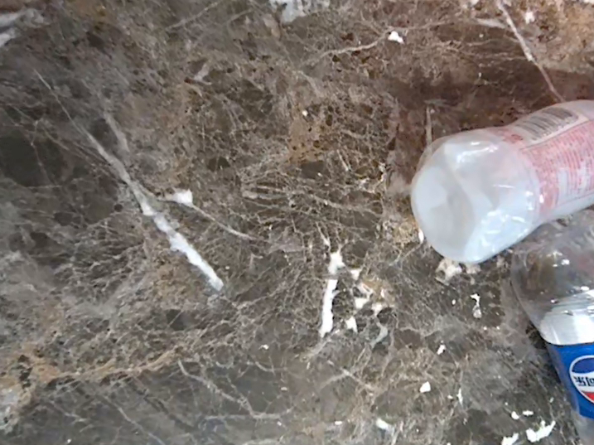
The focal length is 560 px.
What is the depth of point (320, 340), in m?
0.269
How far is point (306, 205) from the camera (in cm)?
27.5
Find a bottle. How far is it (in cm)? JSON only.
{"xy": [501, 179], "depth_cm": 24.3}
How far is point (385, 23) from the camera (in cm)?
30.8
